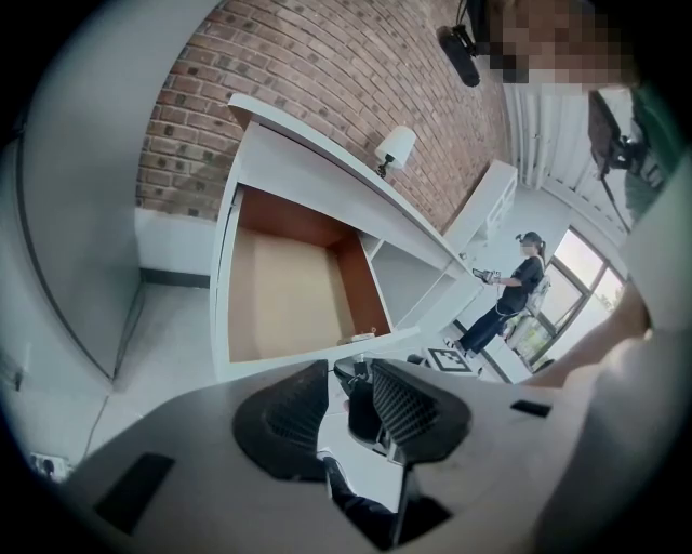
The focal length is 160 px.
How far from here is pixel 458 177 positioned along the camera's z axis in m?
1.151

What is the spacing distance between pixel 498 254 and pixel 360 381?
2.744 m

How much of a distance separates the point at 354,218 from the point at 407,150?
62.9 centimetres

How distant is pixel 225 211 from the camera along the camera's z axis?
0.185 metres

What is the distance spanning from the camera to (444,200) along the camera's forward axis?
1263mm

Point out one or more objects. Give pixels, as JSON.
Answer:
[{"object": "drawer", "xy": [287, 292]}, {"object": "person", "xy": [508, 292]}]

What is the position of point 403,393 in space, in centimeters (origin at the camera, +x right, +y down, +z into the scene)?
(3.0, 6.1, 7.6)

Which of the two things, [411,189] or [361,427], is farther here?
[411,189]

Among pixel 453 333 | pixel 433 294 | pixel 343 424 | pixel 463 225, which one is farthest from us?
pixel 453 333

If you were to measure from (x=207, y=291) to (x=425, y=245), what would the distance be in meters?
0.993

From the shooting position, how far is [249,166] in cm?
16.5

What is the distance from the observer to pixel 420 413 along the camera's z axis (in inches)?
2.47

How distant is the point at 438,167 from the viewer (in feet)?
3.192

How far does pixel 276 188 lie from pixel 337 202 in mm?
103

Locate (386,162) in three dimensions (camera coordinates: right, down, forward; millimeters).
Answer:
(179, -569, 678)

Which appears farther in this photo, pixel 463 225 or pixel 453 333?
pixel 453 333

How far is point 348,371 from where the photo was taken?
8.68 inches

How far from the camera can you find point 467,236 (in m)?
1.343
